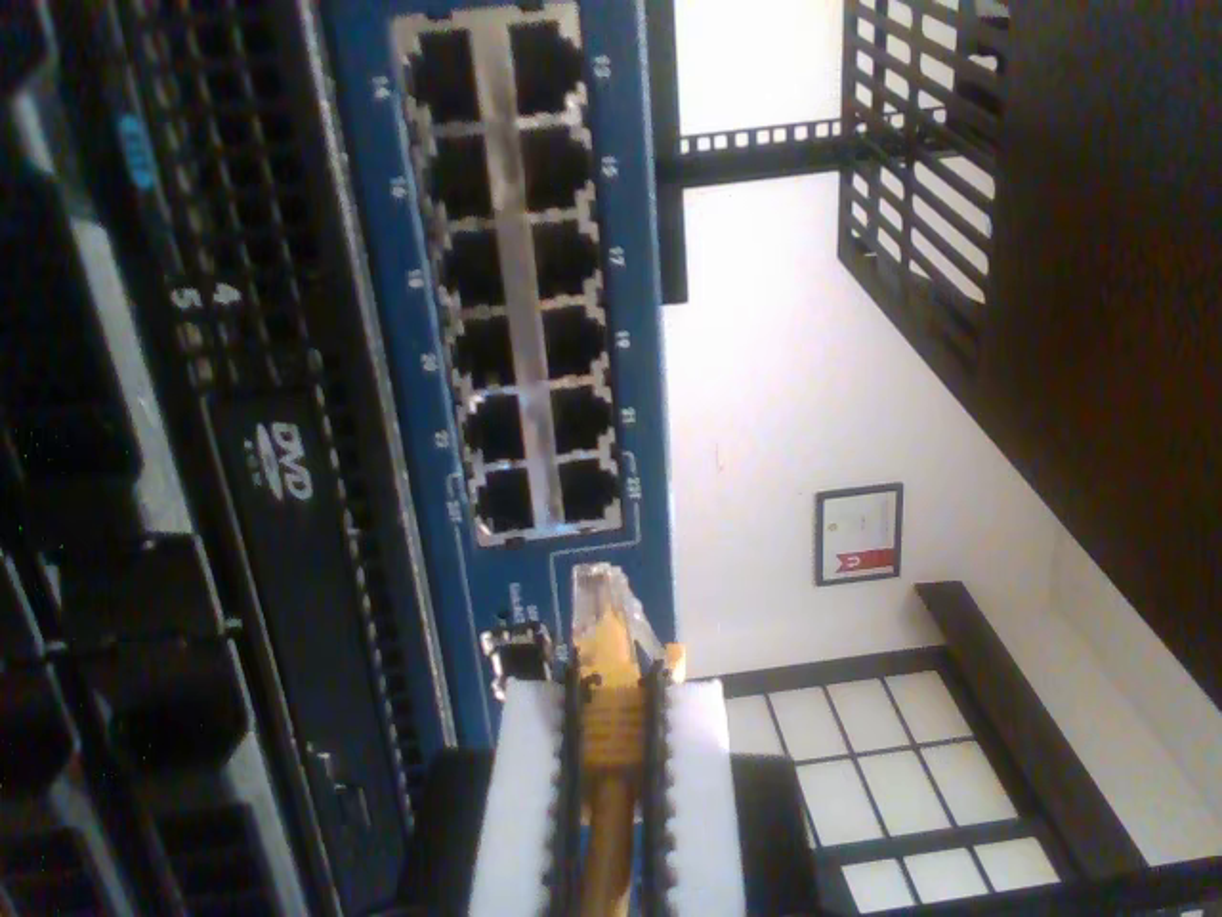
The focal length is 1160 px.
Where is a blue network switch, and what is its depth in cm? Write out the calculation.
Position in the image: (493, 125)
Opposite edges: (391, 374), (659, 331)
Size in the image = √((659 − 391)² + (374 − 331)²) = 271 px
True size ≈ 4.3 cm
Distance from the camera = focal length × true size / size in the image = 1160 × 4.3 / 271 = 18.4 cm
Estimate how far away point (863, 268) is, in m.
0.59
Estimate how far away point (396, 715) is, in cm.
20.4
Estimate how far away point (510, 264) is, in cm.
17.9
